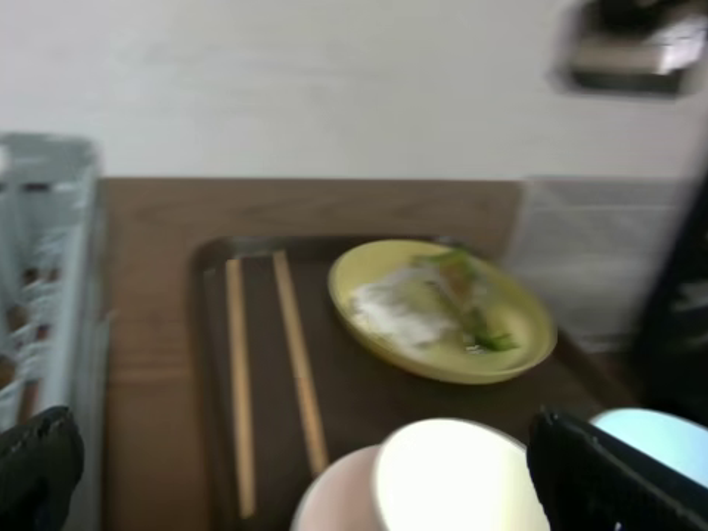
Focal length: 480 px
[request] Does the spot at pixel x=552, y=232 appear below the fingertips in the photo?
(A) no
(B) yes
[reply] (A) no
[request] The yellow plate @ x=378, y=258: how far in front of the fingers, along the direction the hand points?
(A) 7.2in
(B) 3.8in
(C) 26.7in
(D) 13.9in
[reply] (D) 13.9in
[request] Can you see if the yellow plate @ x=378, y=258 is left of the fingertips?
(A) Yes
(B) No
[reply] (B) No
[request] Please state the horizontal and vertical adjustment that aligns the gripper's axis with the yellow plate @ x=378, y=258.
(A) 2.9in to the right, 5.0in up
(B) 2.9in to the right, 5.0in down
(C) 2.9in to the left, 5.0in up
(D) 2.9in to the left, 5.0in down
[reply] (B) 2.9in to the right, 5.0in down
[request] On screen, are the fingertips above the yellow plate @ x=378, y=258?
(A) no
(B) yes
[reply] (A) no
